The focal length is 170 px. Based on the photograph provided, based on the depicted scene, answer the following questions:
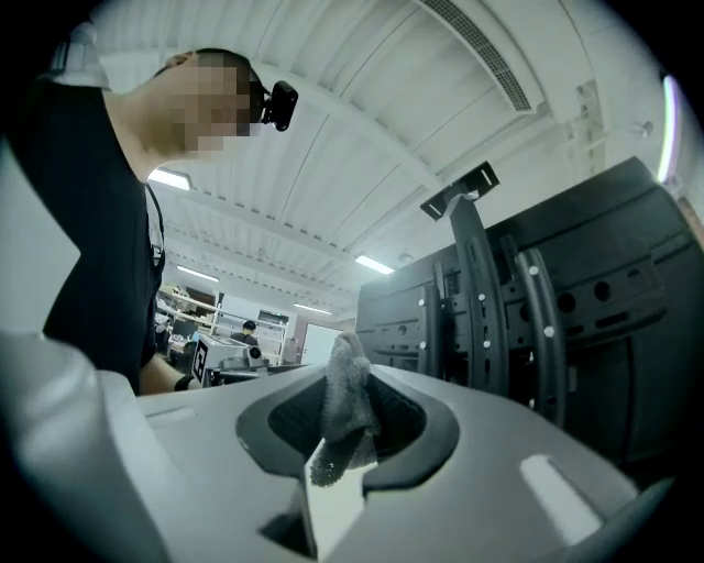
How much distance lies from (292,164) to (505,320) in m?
1.93

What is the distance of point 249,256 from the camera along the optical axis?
3205mm

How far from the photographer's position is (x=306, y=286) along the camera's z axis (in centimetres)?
397.2

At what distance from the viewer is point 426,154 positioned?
118.9 centimetres

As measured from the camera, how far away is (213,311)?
3839mm

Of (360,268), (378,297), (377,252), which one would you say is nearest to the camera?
(378,297)

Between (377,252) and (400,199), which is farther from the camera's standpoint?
(377,252)

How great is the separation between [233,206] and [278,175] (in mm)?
915

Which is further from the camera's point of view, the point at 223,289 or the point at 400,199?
the point at 223,289

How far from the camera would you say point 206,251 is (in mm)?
2784

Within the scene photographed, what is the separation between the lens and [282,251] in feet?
9.58

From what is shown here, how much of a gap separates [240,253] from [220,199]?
152.2 cm

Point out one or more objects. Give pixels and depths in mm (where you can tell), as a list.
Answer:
- grey cloth [347, 401]
- posts [473, 298]: 292 mm

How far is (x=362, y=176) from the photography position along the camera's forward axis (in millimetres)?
1499

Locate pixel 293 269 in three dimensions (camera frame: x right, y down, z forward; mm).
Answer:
(-1328, -235, 3578)

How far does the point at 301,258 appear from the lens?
3100 mm

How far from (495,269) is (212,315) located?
532.5 cm

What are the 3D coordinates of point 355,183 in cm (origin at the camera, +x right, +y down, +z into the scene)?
(3.1, -100.8, 157.6)
